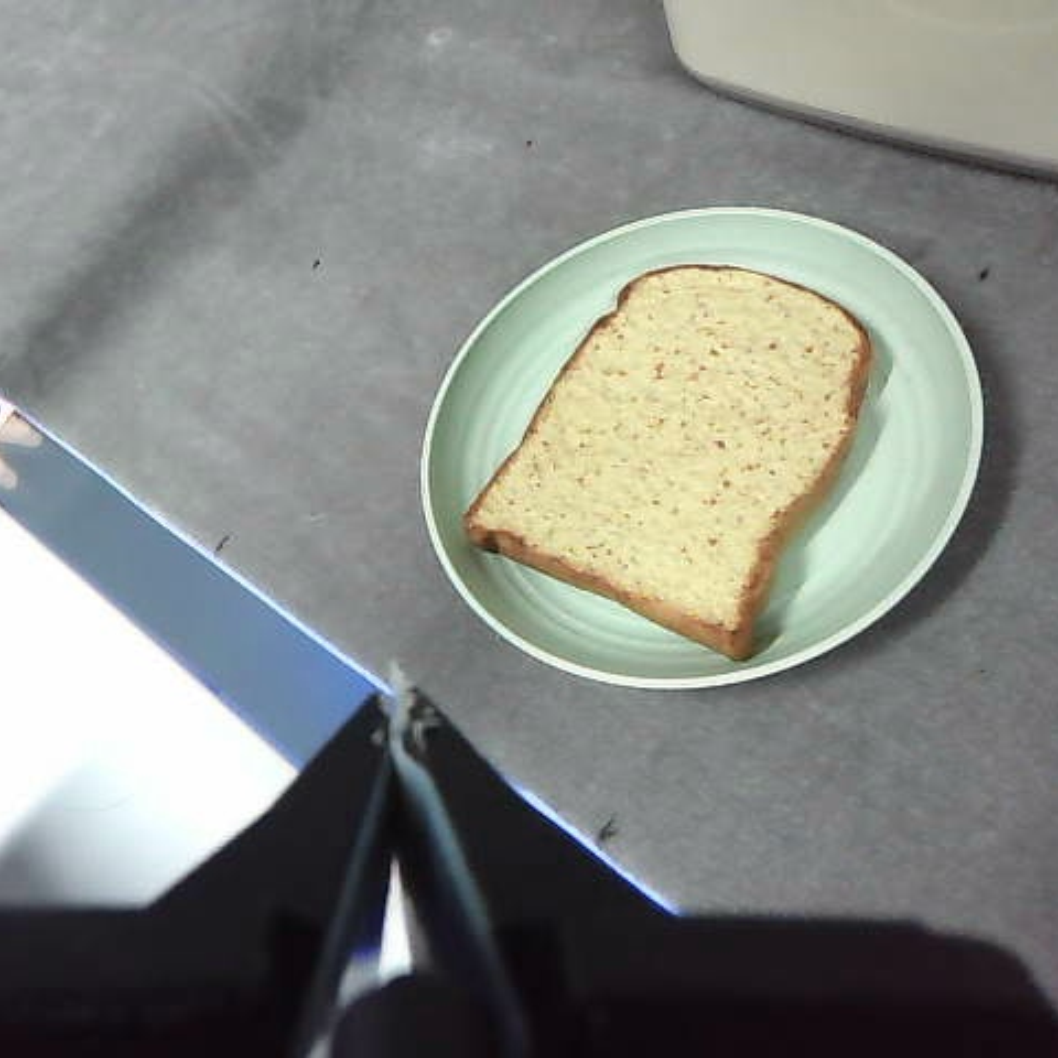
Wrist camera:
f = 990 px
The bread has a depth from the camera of 366 mm.
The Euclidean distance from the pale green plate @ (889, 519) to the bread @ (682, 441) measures 75 mm.
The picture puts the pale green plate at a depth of 347 mm.
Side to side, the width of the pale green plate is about 196 mm.
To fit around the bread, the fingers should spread 109 mm.
